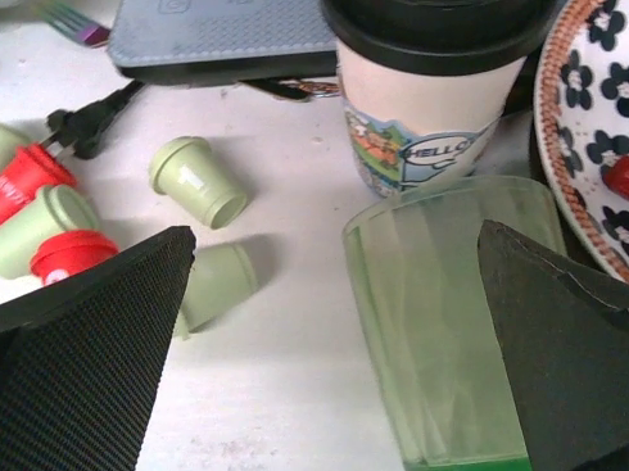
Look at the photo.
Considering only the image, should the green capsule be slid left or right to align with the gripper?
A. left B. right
B. right
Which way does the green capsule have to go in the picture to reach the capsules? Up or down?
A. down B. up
A. down
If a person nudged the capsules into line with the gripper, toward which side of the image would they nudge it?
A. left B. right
B. right
